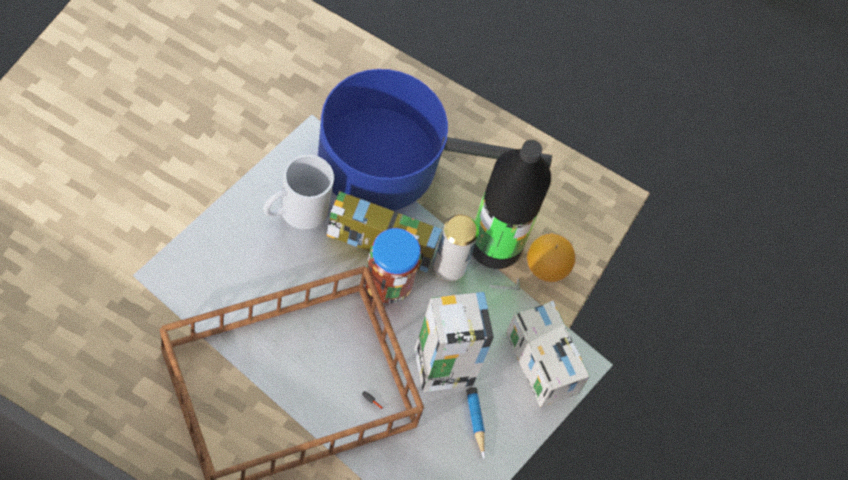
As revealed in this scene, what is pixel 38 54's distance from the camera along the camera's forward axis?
2.619m

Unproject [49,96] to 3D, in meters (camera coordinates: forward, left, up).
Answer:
(2.588, 0.602, 0.231)

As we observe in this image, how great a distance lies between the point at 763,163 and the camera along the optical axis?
12.029 ft

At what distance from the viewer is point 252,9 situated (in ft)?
8.895

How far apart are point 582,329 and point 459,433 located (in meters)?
1.045

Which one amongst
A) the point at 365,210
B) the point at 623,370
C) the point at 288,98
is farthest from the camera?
the point at 623,370

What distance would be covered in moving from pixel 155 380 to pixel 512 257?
58.2 cm

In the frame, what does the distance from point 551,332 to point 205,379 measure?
52.5cm

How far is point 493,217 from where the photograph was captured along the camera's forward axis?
7.933 feet

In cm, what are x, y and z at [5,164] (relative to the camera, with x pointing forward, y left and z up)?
(252.4, 65.6, 11.8)

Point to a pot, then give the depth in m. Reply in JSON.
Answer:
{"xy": [388, 137], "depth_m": 2.629}

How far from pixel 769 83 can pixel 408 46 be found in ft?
2.793

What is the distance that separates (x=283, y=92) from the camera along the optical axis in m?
2.647

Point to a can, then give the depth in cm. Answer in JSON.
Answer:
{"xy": [455, 247], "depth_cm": 242.4}

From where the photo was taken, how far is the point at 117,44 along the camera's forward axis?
264.7cm

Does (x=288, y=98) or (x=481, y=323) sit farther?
(x=288, y=98)

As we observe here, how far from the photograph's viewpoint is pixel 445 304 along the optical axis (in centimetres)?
230.1

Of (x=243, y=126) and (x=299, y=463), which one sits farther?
(x=243, y=126)

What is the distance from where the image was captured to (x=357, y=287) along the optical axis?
2.494m
